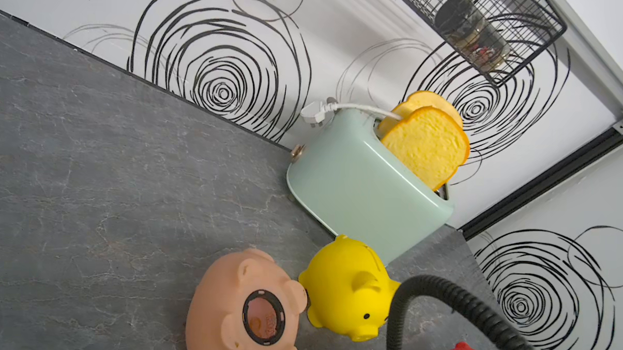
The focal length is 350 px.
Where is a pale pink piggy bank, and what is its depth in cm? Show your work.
Location: (249, 303)
Edge pixels: (187, 314), (297, 331)
Apparent span = sqrt((297 - 187)^2 + (331 - 314)^2) = 111 px
Physical span ≈ 9.9 cm
Distance = focal length * physical span / apparent span = 350 * 9.9 / 111 = 31.2 cm
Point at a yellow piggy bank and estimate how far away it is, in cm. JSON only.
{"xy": [346, 282], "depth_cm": 41.2}
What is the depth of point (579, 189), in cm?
78.5
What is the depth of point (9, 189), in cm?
33.9
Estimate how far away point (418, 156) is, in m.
0.498
